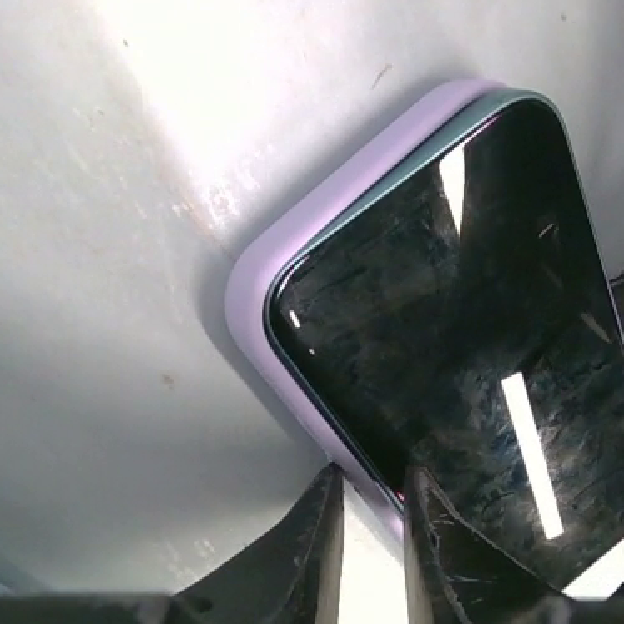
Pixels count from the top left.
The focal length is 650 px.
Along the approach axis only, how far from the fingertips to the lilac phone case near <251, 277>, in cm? The forward offset of the lilac phone case near <251, 277> from the gripper's fingertips along the gripper's pointing direction is 0.9 cm.
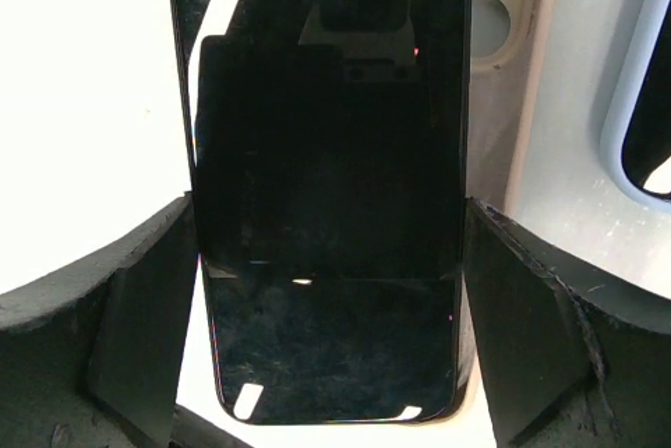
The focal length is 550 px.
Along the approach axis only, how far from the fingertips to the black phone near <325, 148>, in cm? The forward offset of the black phone near <325, 148> from the gripper's fingertips along the gripper's pointing direction is 0.7 cm.
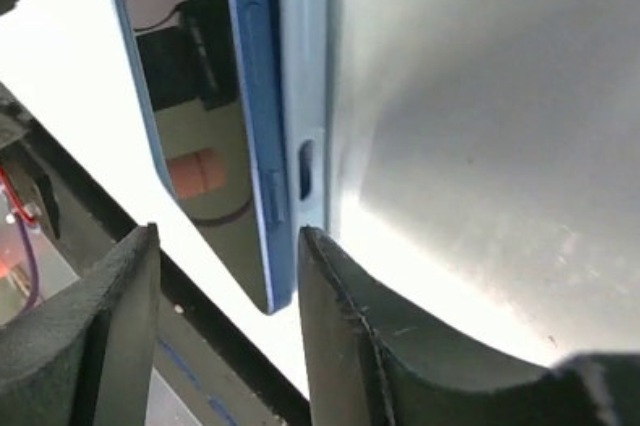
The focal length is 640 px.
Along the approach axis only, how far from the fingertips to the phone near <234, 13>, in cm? The forward offset of the phone near <234, 13> from the gripper's fingertips along the gripper's pointing direction is 2.3 cm.
